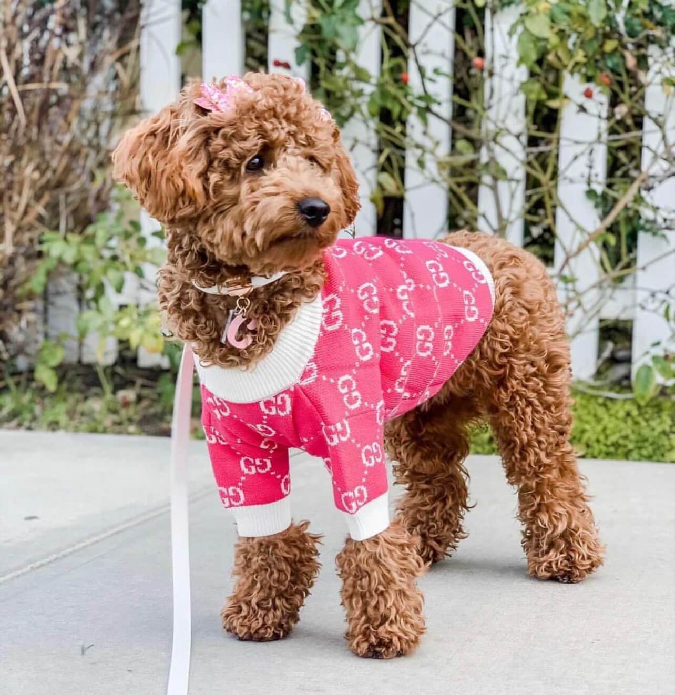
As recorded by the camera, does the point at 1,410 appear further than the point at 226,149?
Yes

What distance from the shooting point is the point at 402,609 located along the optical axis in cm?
237

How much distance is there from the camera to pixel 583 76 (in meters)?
4.45

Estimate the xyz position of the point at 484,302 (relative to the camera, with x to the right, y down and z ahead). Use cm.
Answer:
(38, -12, 276)

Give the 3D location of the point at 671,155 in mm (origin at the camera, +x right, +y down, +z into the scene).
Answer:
(1358, -780, 4344)

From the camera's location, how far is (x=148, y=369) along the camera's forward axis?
5.23 metres

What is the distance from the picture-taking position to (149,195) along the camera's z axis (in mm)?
2150

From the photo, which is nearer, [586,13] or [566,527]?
[566,527]

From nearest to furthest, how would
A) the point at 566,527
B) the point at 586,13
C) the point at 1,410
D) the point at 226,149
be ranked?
the point at 226,149, the point at 566,527, the point at 586,13, the point at 1,410

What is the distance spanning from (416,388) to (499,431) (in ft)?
1.36

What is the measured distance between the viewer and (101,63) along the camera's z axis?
494 centimetres

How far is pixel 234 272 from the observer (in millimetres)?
2271

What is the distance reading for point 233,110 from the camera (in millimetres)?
2125

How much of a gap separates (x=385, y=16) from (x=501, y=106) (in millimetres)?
687

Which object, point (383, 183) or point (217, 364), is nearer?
point (217, 364)

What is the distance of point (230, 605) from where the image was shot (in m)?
2.53

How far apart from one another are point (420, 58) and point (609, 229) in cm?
113

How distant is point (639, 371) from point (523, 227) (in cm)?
90

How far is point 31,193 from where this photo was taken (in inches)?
190

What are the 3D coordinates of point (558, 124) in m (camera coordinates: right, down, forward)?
(0.96, -0.96, 4.61)

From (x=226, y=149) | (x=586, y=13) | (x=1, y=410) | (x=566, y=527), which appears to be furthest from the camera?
(x=1, y=410)

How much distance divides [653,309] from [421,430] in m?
1.88

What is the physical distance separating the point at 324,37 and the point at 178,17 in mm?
768
